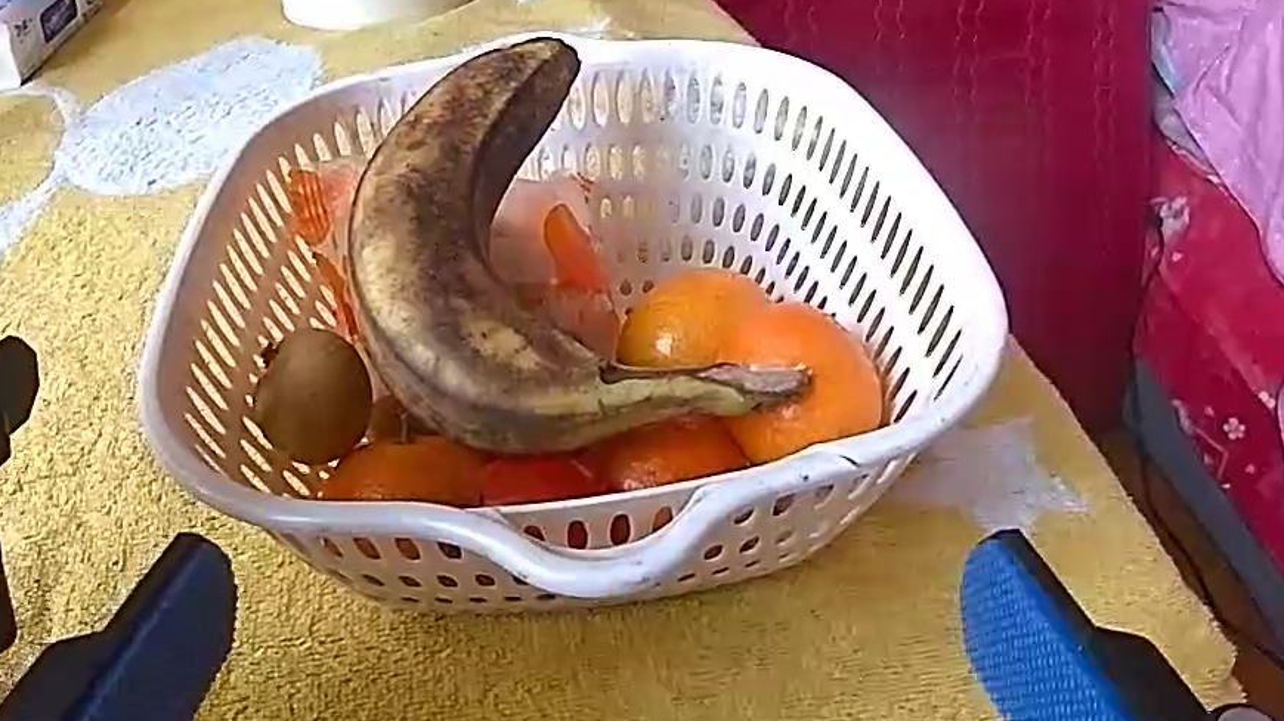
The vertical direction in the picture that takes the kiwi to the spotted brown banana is up.
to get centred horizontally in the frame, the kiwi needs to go right.
